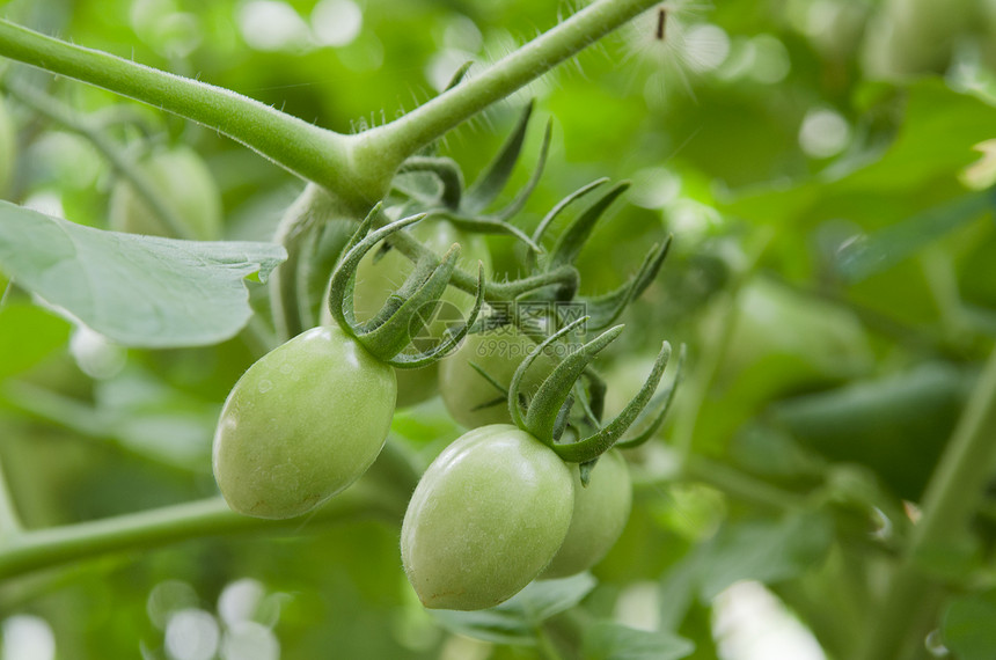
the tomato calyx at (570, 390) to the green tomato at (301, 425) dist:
0.044 m.
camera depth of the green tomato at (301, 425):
0.238 m.
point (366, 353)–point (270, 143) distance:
0.038 m.
